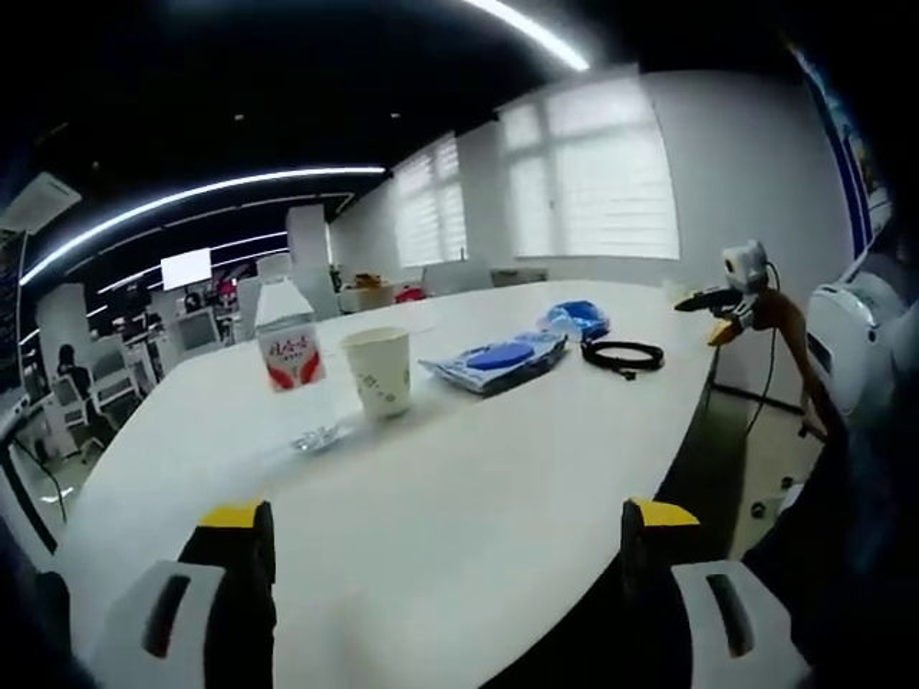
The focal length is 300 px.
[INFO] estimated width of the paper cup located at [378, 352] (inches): 2.1
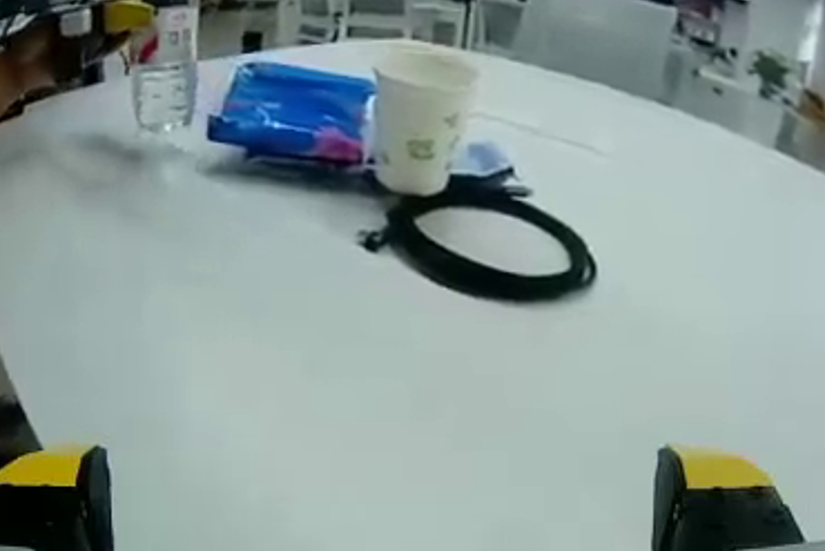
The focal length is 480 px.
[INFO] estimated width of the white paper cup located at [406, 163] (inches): 2.3
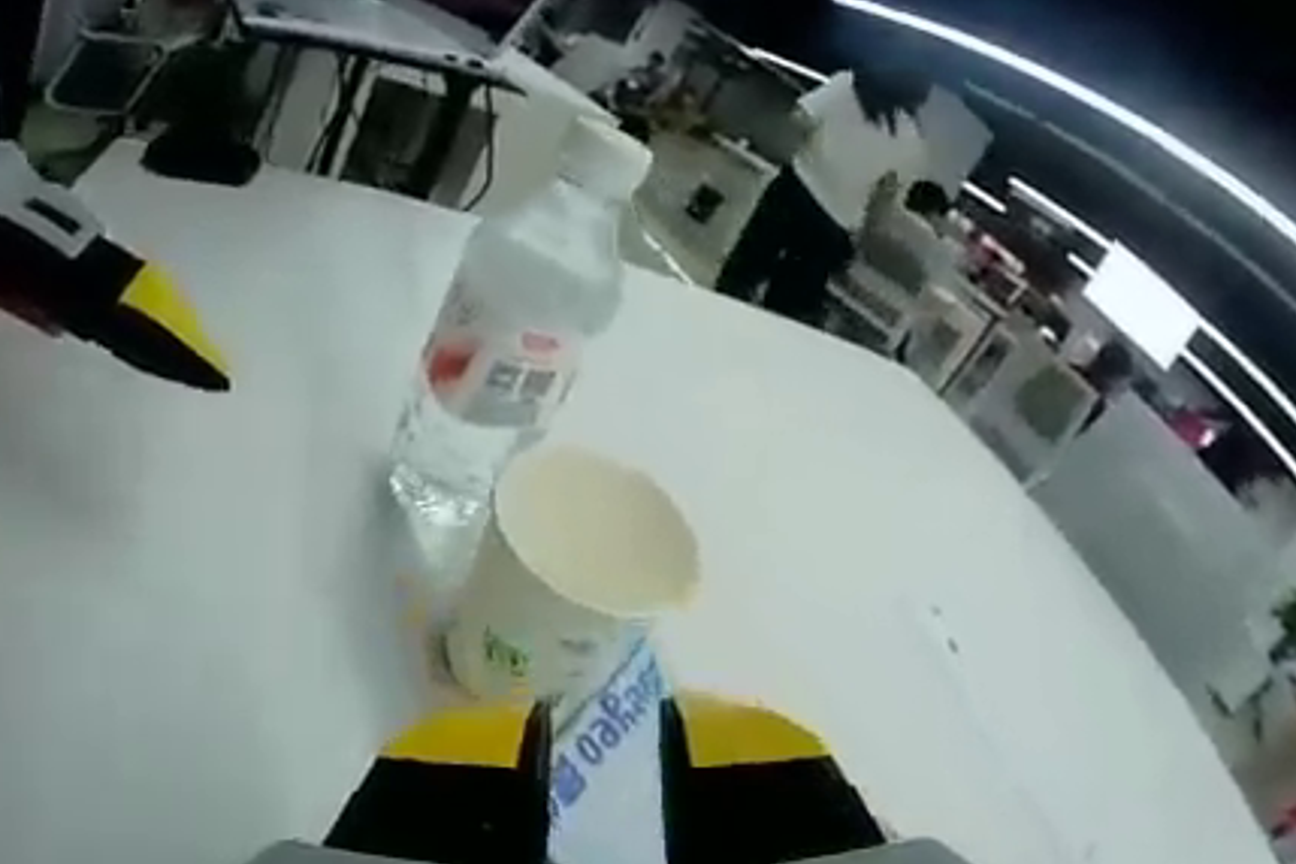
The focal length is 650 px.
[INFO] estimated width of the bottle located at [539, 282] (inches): 2.1
